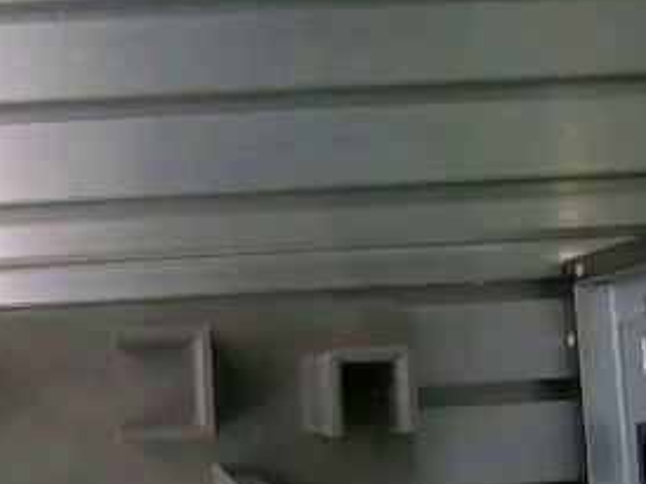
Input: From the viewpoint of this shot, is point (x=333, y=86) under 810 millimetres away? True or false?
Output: True
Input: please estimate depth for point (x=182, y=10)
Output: 376 millimetres
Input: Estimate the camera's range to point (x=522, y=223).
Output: 386 millimetres
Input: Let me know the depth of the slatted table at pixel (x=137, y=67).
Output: 369 millimetres
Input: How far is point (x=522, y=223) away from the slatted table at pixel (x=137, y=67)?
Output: 163 millimetres
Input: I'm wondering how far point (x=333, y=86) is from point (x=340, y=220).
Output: 53 millimetres
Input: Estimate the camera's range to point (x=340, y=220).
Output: 373 millimetres
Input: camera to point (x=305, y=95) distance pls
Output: 379 millimetres
